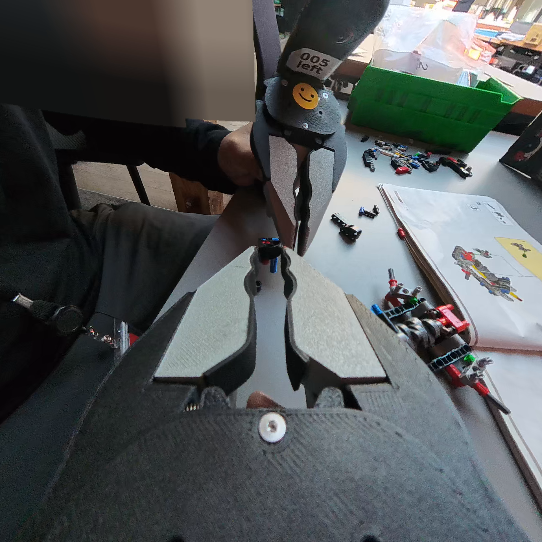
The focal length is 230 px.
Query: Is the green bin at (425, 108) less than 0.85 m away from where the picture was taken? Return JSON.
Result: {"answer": true}
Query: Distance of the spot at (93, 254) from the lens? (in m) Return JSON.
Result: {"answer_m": 0.301}
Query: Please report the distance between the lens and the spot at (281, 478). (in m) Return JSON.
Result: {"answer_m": 0.043}
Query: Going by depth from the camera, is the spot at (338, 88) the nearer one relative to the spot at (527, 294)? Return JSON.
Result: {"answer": false}
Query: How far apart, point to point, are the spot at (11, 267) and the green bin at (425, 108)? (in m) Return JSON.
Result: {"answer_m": 0.679}
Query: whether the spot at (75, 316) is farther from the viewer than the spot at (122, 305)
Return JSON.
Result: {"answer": false}
